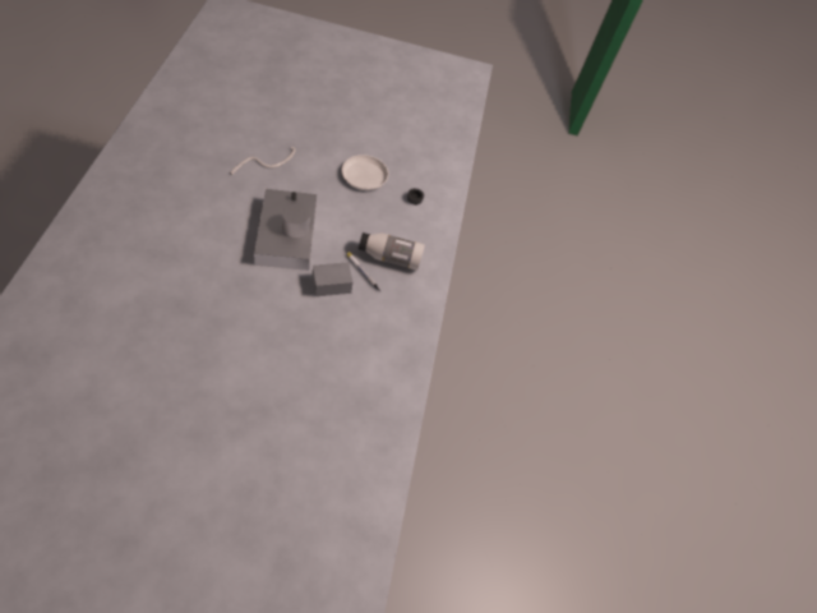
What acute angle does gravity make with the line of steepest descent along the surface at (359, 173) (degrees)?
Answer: 90
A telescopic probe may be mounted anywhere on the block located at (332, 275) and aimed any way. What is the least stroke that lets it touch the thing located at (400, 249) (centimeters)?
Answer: 4.0
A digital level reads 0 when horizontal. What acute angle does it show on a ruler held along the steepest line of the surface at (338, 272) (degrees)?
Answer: 0
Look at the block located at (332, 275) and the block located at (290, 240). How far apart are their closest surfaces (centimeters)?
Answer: 1.3
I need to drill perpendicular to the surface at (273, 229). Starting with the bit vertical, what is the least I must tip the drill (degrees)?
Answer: 0
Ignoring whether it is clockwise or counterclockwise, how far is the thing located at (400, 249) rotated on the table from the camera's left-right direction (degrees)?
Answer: 12
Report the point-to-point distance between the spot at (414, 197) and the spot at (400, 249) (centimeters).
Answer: 16.1
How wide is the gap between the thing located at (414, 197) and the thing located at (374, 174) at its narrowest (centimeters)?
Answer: 4.4
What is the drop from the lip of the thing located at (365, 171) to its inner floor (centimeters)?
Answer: 1.1
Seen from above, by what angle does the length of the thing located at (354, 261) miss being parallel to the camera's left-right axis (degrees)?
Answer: 51
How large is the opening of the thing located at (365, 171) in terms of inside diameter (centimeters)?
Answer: 8.1
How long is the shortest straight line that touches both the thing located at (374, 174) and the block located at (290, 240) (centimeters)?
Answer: 7.4
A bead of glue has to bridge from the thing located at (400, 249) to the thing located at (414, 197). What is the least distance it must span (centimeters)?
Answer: 10.7
